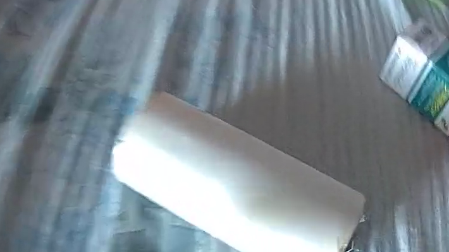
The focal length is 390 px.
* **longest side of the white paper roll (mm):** 103
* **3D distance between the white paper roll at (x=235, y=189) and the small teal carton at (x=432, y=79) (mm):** 137
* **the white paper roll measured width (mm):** 44
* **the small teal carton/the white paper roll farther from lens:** small teal carton
